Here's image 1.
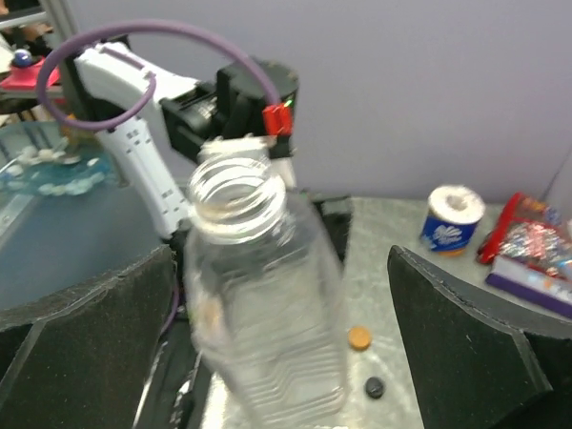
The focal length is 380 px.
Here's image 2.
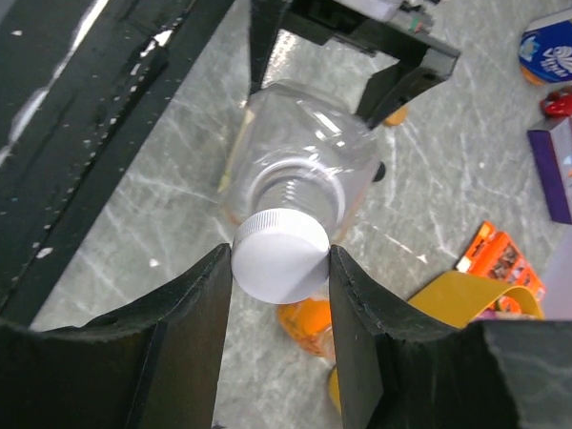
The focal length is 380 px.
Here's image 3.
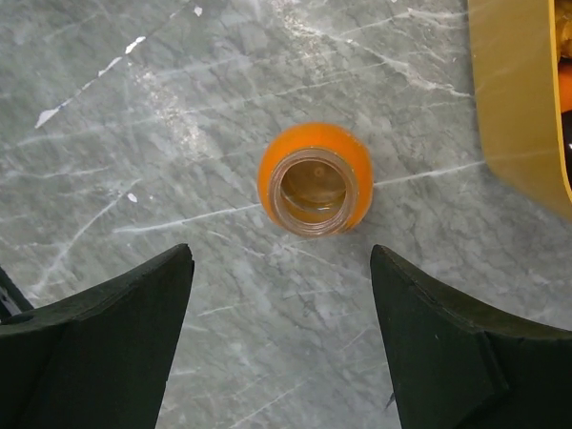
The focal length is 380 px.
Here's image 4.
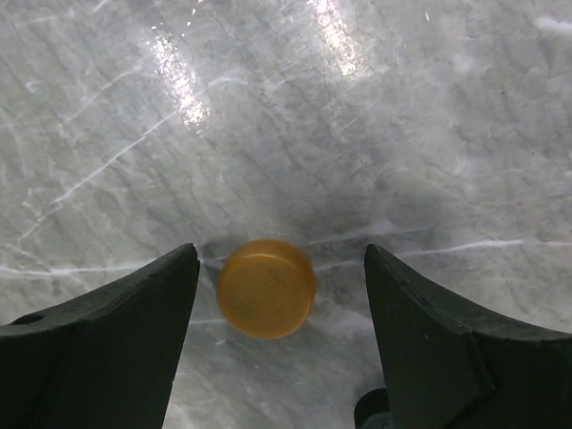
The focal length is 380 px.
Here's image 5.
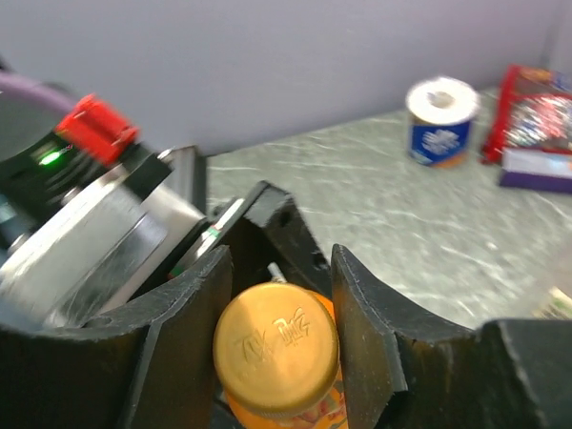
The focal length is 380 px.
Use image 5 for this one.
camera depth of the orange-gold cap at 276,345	11.8 centimetres.
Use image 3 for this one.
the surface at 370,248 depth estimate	27.6 centimetres.
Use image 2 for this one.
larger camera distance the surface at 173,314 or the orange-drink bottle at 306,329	The orange-drink bottle at 306,329.
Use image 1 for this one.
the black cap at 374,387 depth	58.5 centimetres.
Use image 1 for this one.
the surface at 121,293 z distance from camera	10.6 centimetres.
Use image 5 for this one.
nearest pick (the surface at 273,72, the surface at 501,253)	The surface at 501,253.
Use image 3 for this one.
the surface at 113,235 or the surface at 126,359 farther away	The surface at 113,235.
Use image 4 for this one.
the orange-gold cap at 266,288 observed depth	14.7 centimetres.
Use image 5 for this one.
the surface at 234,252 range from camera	16.8 centimetres.
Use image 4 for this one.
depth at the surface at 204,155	14.9 centimetres.
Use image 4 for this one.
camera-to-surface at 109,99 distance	14.7 centimetres.
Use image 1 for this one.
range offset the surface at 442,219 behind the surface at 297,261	52.1 centimetres.
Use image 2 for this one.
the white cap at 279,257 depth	14.4 centimetres.
